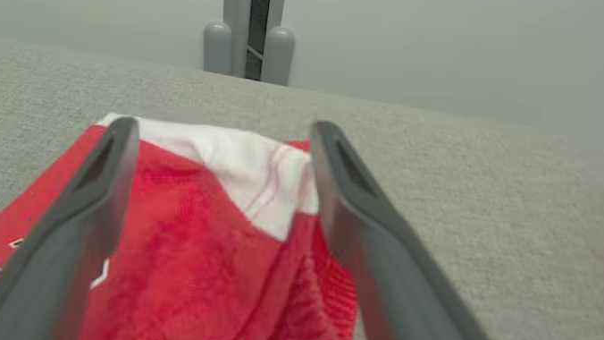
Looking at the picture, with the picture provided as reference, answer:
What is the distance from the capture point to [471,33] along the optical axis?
1.793 feet

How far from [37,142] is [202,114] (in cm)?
9.2

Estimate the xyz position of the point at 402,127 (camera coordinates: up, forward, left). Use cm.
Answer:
(2.7, 27.9, -6.1)

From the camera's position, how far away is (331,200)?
0.092m

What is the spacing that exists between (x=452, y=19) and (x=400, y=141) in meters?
0.335

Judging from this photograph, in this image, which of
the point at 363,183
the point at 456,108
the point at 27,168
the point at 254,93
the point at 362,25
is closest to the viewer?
the point at 363,183

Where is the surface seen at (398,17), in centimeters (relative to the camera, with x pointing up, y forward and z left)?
(18.6, 53.7, -11.8)

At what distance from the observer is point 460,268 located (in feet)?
0.672

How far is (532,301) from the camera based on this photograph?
20.0cm

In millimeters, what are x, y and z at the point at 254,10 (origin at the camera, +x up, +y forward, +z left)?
(212, 559, 62)

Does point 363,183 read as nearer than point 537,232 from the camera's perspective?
Yes

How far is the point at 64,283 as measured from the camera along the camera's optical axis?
6.6cm

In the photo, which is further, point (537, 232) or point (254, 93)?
point (254, 93)

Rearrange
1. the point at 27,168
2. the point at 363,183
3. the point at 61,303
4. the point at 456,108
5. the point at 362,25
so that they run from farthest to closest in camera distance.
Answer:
1. the point at 456,108
2. the point at 362,25
3. the point at 27,168
4. the point at 363,183
5. the point at 61,303

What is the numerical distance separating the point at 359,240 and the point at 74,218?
51 millimetres

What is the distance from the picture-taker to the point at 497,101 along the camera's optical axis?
61.4cm

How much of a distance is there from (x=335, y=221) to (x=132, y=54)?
582 millimetres

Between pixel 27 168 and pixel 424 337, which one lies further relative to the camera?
pixel 27 168

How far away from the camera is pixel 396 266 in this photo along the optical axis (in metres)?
0.076

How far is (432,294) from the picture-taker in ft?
0.238

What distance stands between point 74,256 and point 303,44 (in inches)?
21.23

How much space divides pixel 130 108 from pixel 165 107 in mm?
21

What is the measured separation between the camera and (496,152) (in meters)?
0.275
